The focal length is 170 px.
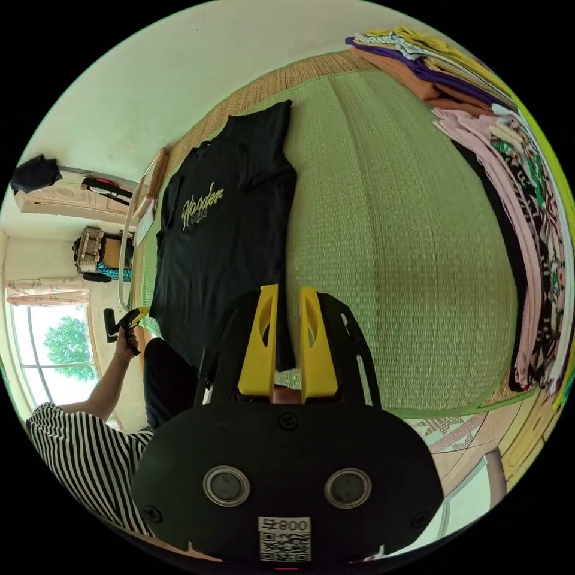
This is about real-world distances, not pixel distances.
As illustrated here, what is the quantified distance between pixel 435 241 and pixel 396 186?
0.355 ft

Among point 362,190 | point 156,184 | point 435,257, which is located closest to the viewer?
point 435,257

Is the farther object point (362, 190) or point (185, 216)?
point (185, 216)

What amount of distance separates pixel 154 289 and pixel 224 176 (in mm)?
622

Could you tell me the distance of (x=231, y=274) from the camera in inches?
14.75

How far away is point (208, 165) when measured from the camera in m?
0.471

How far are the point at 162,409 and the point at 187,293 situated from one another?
1.605 ft

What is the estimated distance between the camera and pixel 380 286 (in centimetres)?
22.9

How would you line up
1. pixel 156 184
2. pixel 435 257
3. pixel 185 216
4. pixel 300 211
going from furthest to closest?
pixel 156 184
pixel 185 216
pixel 300 211
pixel 435 257

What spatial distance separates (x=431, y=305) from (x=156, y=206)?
1272mm

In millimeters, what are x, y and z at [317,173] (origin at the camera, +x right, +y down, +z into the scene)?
(52, -230, 280)

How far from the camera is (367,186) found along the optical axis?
0.234 meters

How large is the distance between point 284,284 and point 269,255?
6.6 cm

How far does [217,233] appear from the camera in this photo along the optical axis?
0.411 metres

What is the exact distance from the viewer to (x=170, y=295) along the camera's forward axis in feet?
1.822

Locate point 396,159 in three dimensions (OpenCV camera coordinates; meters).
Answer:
(0.186, -0.233, 0.204)

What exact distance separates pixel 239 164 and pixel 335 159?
28.2 cm

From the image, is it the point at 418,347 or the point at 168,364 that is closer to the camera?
the point at 418,347

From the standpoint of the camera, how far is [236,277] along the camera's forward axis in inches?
14.39

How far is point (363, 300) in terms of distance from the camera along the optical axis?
242 mm

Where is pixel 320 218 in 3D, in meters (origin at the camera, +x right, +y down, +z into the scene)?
(0.053, -0.129, 0.280)

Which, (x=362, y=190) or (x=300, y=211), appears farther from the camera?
(x=300, y=211)

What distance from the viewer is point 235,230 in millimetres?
372
